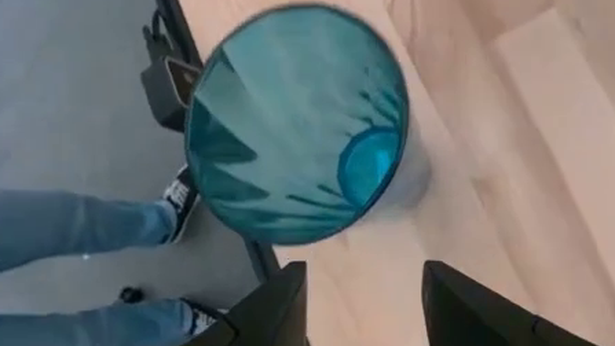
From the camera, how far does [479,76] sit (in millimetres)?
289

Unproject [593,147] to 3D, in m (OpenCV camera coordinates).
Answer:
(0.172, -0.015, 0.258)

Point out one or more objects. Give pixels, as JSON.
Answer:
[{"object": "patterned cup", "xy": [299, 122]}]

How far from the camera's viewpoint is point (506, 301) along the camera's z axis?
79 millimetres

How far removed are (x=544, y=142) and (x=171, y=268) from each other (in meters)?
1.217

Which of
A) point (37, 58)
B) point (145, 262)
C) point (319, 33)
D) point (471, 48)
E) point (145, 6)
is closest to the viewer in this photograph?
point (319, 33)

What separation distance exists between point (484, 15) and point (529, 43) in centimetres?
3.4

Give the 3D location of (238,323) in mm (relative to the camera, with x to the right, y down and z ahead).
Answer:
(-11, 24, 71)

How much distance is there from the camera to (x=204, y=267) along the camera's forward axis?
4.168 ft

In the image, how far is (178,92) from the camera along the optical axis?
0.322 metres

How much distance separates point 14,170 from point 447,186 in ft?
5.942

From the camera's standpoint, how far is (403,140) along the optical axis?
0.482ft

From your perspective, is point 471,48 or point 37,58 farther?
point 37,58

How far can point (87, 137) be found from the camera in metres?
1.547

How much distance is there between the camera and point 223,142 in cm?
18.1

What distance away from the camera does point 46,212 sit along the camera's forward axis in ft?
2.814

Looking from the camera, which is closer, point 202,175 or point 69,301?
point 202,175

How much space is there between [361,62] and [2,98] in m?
1.983
